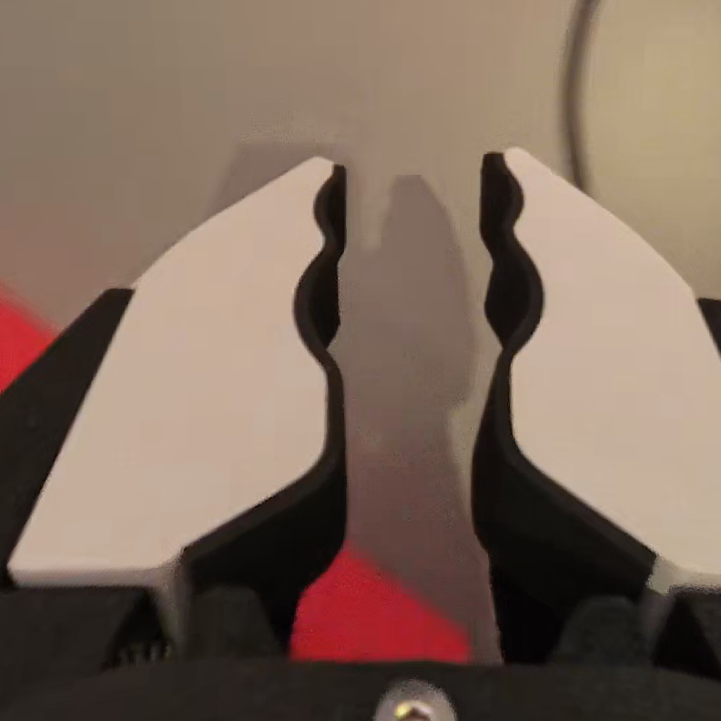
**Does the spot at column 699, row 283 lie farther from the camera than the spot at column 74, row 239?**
no

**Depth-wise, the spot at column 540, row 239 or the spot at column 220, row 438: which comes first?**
the spot at column 220, row 438

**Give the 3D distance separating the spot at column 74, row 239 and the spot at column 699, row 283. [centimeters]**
roughly 22.9 cm

